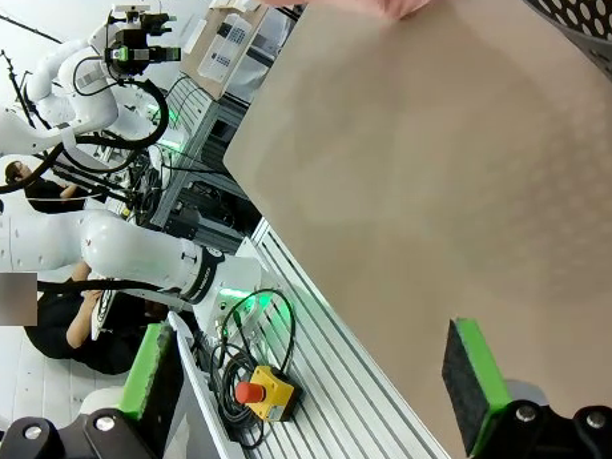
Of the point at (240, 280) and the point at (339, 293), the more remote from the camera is the point at (240, 280).
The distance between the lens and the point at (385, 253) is 0.58 m.
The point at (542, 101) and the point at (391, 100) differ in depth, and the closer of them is the point at (542, 101).
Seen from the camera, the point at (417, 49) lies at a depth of 0.65 m.
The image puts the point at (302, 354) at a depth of 0.87 m.
